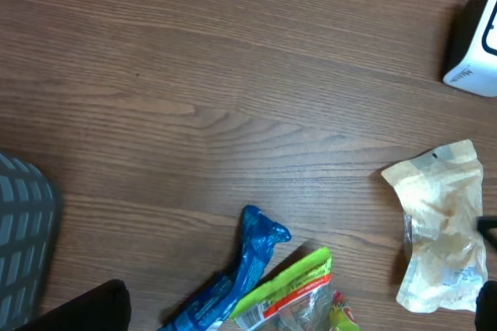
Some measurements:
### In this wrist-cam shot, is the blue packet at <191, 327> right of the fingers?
no

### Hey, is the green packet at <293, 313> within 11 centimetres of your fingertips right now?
no

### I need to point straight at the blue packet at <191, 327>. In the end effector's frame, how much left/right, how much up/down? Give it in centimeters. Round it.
11 left, then 21 down

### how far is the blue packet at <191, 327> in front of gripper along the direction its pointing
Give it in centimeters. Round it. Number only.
17

